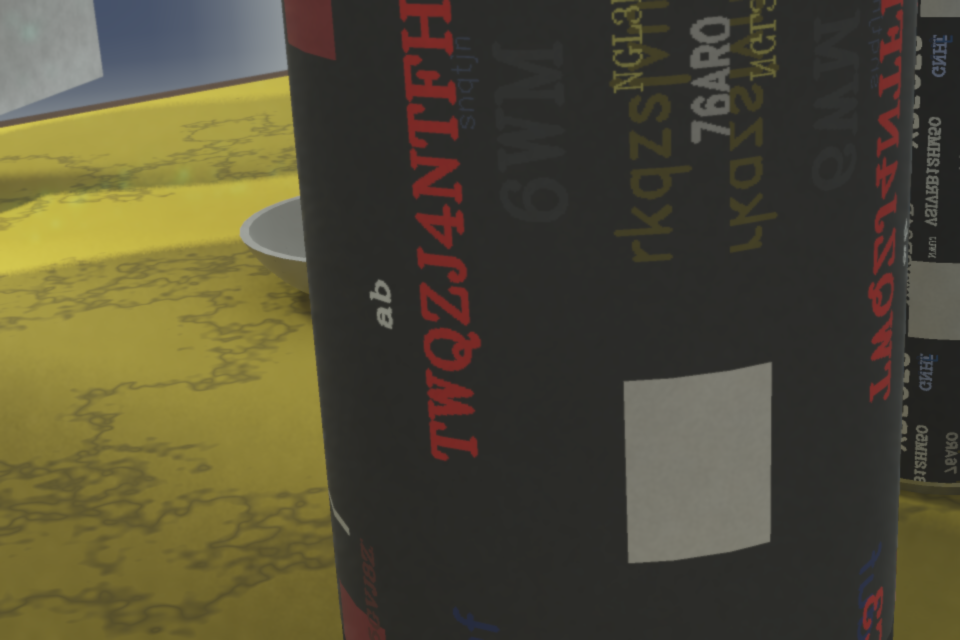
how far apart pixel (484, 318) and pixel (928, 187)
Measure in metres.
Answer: 0.175 m.
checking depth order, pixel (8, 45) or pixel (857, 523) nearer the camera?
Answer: Pixel (857, 523).
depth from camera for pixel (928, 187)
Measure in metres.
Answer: 0.342 m.
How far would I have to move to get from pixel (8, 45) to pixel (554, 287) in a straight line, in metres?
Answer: 5.174 m.
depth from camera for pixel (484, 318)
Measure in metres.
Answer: 0.198 m.
